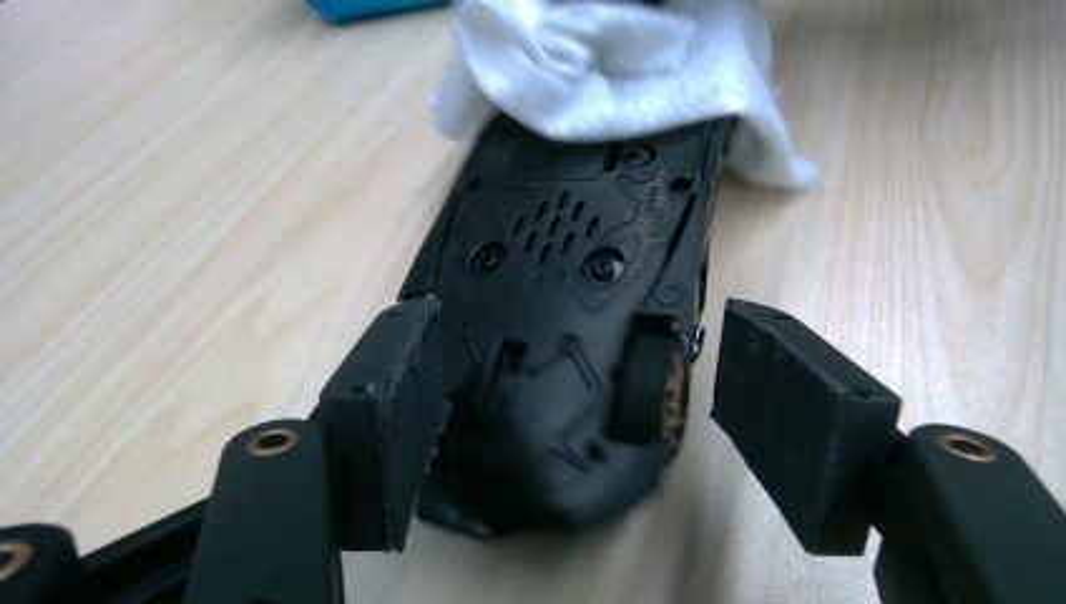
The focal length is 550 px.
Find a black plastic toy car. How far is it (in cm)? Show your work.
Position in the image: (561, 262)
Edges: (400, 296), (701, 341)
Span in pixels = sqrt((701 - 400)^2 + (341 - 296)^2) = 304 px
True span ≈ 6.1 cm
Depth = focal length * true span / span in pixels = 550 * 6.1 / 304 = 11.0 cm
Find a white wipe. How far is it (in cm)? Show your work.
Position in the image: (602, 69)
Edges: (458, 48), (769, 94)
Span in pixels = sqrt((769 - 458)^2 + (94 - 48)^2) = 314 px
True span ≈ 7.8 cm
Depth = focal length * true span / span in pixels = 550 * 7.8 / 314 = 13.7 cm
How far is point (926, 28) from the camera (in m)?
0.202
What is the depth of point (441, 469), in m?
0.091
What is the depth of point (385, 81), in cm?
23.0
